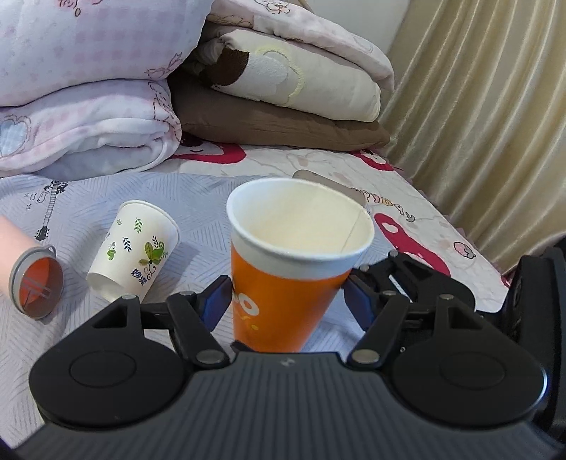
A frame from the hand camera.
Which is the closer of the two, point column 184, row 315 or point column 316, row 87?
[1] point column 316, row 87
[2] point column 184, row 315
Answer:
2
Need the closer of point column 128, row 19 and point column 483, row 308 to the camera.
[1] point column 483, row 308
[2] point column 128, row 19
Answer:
2
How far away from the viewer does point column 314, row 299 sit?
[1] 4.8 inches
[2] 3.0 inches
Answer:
1
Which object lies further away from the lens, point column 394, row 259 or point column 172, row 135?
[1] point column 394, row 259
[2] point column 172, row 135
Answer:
2
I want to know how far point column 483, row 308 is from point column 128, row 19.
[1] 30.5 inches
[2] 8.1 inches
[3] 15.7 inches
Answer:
1
